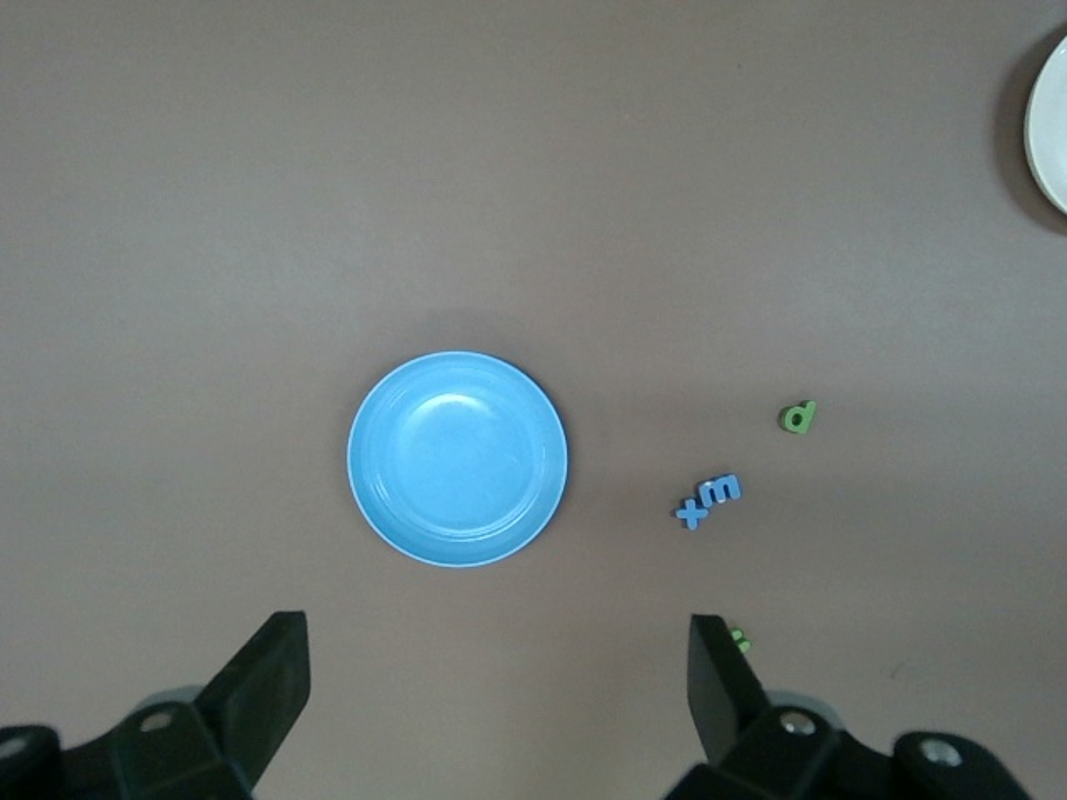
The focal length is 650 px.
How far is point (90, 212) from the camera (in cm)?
57.9
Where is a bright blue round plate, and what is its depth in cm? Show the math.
Location: (457, 442)
Edges: (349, 459), (566, 459)
Apparent size = 566 - 349 = 217 px
True size: about 19.7 cm
Depth = focal length * true size / apparent size = 650 * 19.7 / 217 = 59.0 cm
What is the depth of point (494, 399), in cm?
60.0
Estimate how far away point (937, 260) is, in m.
0.602
